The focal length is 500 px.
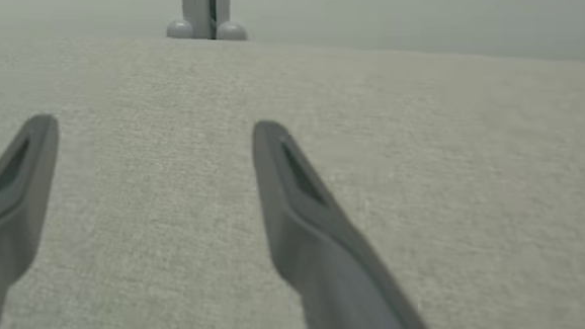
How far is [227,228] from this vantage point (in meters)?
0.218

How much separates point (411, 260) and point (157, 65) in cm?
20.7

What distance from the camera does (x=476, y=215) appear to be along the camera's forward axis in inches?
9.43

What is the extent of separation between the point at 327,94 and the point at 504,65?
5.09 inches

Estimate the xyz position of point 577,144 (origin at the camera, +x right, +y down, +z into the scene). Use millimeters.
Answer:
(138, -12, 287)

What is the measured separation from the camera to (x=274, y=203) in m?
0.092

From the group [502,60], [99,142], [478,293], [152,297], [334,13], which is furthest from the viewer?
[334,13]

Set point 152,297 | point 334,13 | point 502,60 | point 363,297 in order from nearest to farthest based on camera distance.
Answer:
point 363,297 < point 152,297 < point 502,60 < point 334,13

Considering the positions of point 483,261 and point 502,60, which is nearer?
point 483,261

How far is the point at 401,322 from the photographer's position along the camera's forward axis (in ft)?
0.244

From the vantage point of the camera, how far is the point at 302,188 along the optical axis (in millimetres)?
94

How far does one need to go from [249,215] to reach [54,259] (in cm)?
8.6

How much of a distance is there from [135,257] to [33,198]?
127 millimetres

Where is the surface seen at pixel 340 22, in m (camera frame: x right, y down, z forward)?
(0.058, -0.177, 0.636)

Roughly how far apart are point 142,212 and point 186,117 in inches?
2.99

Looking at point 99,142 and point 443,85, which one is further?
point 443,85

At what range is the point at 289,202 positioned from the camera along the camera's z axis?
3.47 inches

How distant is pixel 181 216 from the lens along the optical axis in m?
0.220

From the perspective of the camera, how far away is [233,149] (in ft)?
0.848

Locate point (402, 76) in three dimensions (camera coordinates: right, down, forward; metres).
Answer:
(0.067, -0.056, 0.335)

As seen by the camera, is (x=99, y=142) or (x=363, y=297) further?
(x=99, y=142)

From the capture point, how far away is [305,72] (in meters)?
0.331

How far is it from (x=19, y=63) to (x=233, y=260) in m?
0.238
